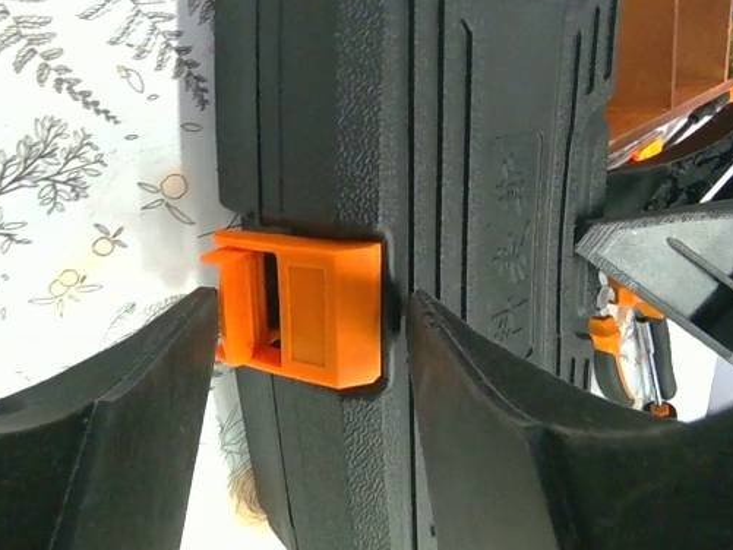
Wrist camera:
(1) Tell me if the fingertips are on the left or right side of the tool case seen at [416, 21] as seen in the image.
Solution: left
(2) quick one: in the image, would the orange latch seen at [325, 343] go down or up to get to the tool case seen at [416, 21]?
Solution: up
(3) Determine whether a 6 centimetres forward translation of the gripper moves the fingertips beyond the point level with the tool case seen at [416, 21].
Solution: yes
